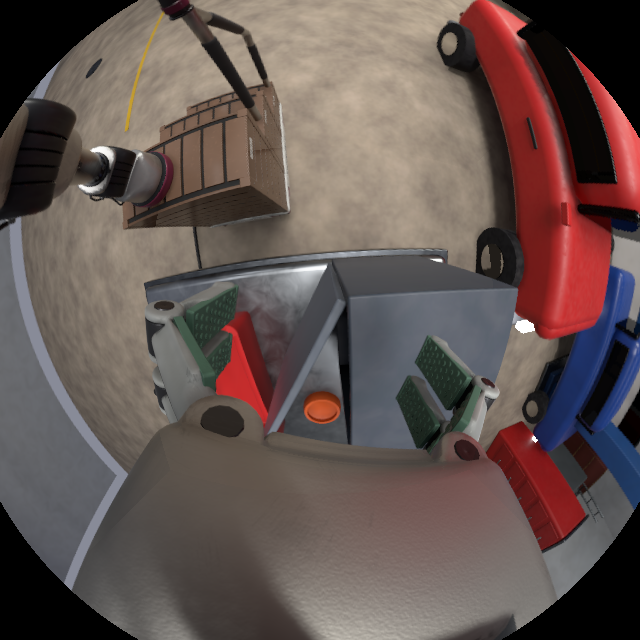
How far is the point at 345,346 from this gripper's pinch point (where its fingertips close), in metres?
0.468

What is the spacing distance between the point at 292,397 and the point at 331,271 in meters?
0.222

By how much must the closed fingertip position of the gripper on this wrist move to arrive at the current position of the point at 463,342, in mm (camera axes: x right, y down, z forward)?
(162, 9, 90)

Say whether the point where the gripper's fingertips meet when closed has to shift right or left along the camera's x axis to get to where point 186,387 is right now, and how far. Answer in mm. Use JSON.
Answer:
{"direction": "left", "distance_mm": 36}

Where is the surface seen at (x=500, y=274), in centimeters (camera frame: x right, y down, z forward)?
(118.4, -29.8, 109.5)

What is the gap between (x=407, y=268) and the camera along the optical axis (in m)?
0.326

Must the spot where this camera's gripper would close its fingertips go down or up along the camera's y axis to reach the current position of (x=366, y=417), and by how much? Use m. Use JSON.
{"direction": "down", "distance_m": 0.106}

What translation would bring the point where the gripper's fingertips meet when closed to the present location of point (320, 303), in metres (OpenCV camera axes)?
(-0.003, -0.042, 0.198)

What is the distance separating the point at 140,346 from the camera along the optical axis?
1656 millimetres

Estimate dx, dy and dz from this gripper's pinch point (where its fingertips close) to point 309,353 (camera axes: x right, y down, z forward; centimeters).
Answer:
(-1.5, 1.9, 11.3)

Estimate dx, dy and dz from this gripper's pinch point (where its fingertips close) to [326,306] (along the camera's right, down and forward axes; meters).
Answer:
(0.004, -0.033, 0.134)

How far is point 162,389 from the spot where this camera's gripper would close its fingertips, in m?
0.089

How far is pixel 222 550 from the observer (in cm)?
1.4

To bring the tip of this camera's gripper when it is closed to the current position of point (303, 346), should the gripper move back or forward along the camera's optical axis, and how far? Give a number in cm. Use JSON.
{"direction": "forward", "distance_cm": 18.0}

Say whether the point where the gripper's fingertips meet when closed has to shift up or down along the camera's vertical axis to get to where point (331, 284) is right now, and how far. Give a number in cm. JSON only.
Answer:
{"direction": "up", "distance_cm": 6.6}

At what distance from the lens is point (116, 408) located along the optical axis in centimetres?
206.8

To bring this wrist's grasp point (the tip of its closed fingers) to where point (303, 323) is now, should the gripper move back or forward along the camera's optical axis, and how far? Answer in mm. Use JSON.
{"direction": "forward", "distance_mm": 324}

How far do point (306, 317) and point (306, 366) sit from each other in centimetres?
20.7

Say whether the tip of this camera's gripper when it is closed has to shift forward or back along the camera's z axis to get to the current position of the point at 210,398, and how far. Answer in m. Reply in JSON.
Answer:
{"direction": "back", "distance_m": 0.089}

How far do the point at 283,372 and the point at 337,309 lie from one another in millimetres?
257
